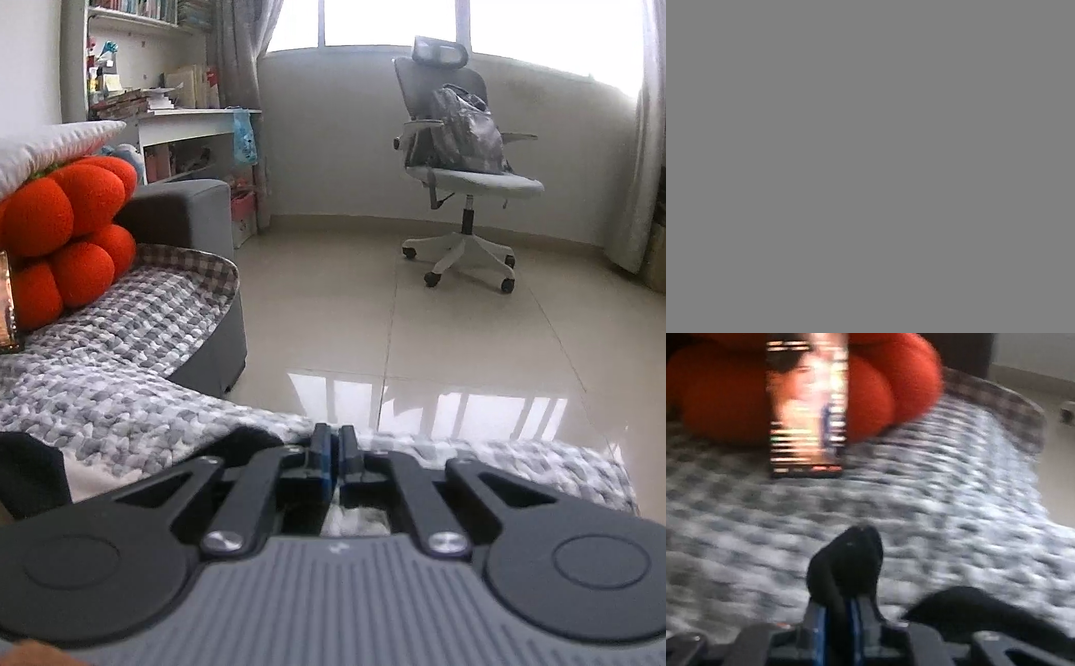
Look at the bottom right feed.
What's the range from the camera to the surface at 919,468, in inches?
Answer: Roughly 17.0in from the viewpoint.
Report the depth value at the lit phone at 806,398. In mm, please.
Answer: The depth is 390mm.
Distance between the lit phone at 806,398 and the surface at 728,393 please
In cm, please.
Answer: 9.4cm or so.
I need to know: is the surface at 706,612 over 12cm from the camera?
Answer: Yep.
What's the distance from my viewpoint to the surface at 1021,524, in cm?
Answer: That's 32.5cm.
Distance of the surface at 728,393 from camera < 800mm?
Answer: Yep.
